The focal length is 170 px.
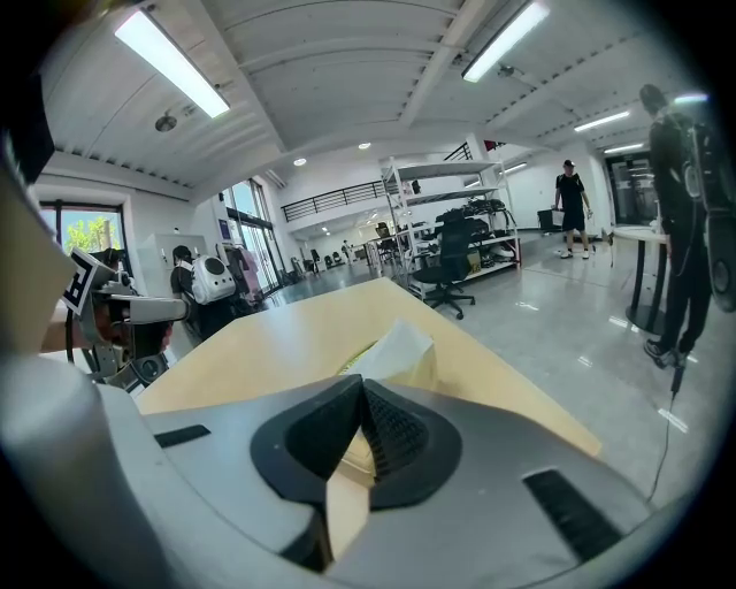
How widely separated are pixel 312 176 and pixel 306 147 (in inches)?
107.34

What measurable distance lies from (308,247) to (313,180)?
6.516 feet

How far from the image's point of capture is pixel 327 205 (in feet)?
15.083

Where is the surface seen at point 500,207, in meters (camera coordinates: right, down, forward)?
(2.045, -1.343, 2.128)

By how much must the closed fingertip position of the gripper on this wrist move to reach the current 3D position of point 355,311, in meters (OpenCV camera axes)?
(-0.034, 0.004, 0.491)

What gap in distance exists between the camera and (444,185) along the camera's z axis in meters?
3.661

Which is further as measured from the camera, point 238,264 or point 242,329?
point 238,264

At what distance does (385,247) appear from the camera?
14.552 feet

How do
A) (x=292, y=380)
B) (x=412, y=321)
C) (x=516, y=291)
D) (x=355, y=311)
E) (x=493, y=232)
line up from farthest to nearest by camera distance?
(x=493, y=232)
(x=516, y=291)
(x=355, y=311)
(x=412, y=321)
(x=292, y=380)

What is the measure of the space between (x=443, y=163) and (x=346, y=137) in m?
1.440

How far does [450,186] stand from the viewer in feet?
12.072

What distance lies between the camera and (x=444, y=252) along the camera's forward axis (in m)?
1.956

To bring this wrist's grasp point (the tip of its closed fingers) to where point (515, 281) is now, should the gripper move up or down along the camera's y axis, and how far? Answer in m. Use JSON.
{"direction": "up", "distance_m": 0.249}

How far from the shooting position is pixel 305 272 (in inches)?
199.67

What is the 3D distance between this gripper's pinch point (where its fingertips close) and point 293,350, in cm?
38.9

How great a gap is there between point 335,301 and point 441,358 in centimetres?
58.8

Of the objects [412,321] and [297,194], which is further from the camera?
[297,194]

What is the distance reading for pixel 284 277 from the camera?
16.384 ft

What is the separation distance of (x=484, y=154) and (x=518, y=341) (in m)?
3.235

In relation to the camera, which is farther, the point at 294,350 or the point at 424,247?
the point at 424,247

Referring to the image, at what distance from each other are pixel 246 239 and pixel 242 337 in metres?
4.911

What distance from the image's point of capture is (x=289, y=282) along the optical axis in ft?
16.536

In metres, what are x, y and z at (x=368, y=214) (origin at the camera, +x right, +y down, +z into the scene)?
(0.023, -2.358, 4.833)

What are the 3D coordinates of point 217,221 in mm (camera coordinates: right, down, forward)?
(-3017, -1481, 2711)

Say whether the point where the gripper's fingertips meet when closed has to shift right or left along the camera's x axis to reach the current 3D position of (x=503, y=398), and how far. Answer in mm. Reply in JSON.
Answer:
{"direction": "right", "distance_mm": 165}

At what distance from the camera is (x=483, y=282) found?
7.706 ft

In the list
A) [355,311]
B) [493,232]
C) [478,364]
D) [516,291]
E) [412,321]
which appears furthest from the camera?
[493,232]
